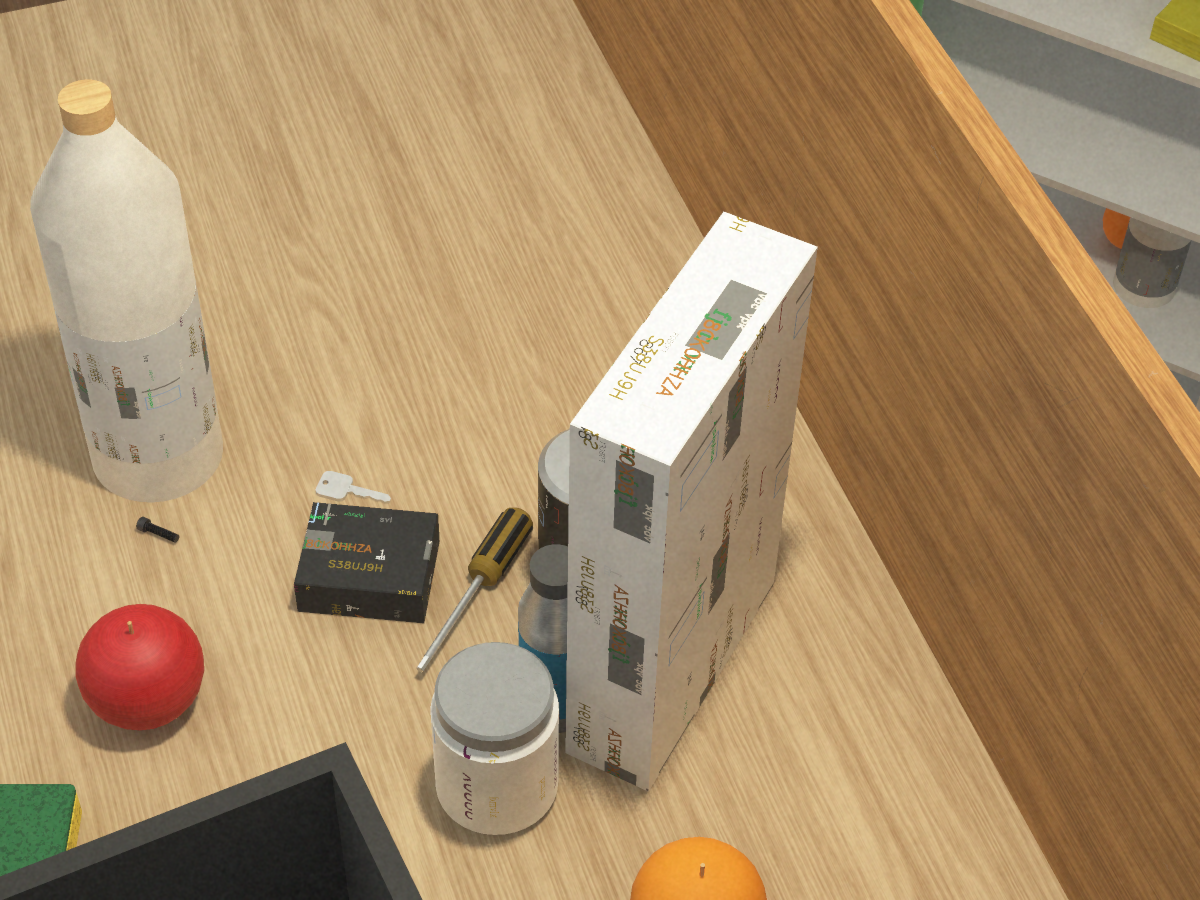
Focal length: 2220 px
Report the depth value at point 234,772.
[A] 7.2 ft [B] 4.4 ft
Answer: [B]
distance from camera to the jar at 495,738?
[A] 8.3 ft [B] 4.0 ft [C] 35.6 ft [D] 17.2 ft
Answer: [B]
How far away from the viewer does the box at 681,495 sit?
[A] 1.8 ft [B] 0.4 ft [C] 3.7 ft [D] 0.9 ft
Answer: [C]
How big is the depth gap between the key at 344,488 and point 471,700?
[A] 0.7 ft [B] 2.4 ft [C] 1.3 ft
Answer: [A]
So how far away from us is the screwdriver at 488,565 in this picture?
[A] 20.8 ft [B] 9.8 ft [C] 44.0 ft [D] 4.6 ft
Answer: [D]
